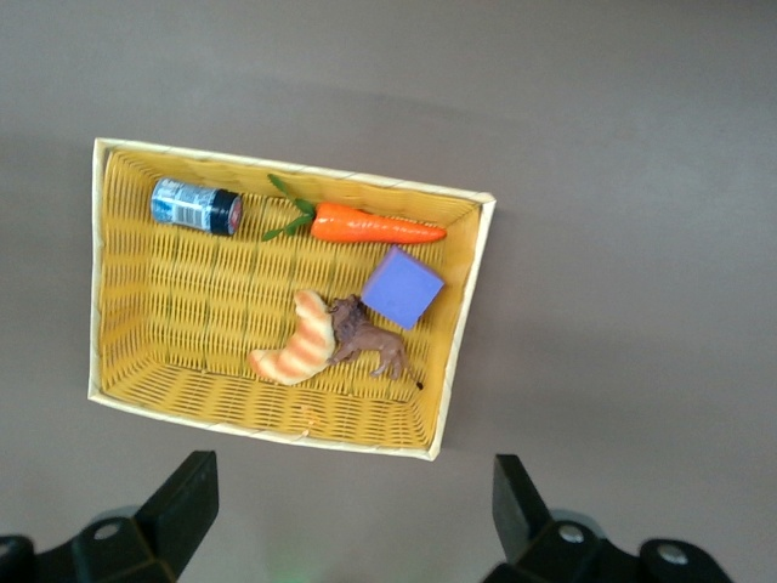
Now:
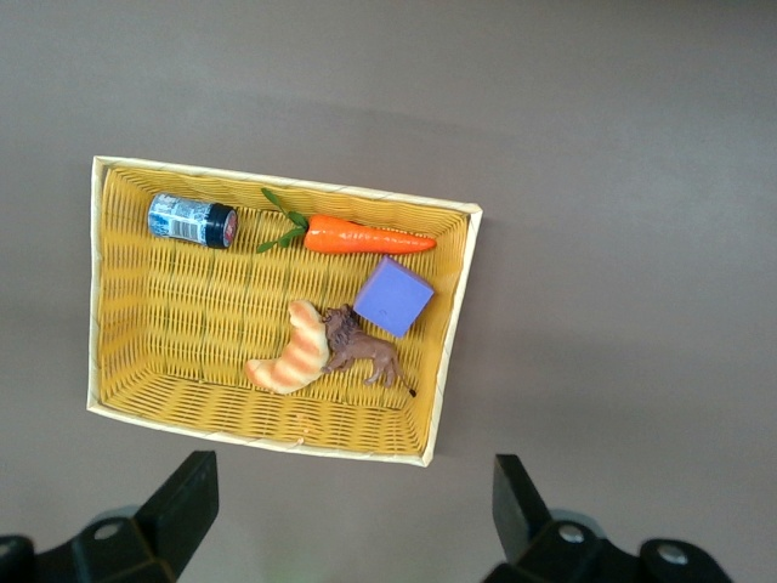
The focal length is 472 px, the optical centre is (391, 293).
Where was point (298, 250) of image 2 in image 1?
[304, 239]
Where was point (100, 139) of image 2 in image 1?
[101, 120]
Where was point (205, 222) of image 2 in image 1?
[210, 209]
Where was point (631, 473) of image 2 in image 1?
[639, 469]
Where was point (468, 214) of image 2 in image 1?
[480, 204]
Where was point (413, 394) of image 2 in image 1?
[420, 386]
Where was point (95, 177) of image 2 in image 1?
[96, 161]
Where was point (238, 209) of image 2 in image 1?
[243, 195]
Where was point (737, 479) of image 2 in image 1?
[746, 476]
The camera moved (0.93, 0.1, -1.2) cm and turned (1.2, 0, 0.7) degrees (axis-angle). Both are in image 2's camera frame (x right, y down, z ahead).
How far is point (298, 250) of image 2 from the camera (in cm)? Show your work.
Same point in image 1: (304, 239)
Lens distortion: small
Corrected for the turn = (304, 239) rotated by (-1.2, 0, -0.7) degrees = (304, 250)
Disparity in x = 304 - 298 = 6 px, too small to triangulate
Estimated depth ≈ 54.2 cm
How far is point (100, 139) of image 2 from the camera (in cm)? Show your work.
Same point in image 1: (101, 120)
Lens distortion: small
Corrected for the turn = (101, 120) rotated by (-1.2, 0, -0.7) degrees = (101, 135)
Disparity in y = 135 - 139 = -4 px, too small to triangulate
Estimated depth ≈ 52.7 cm
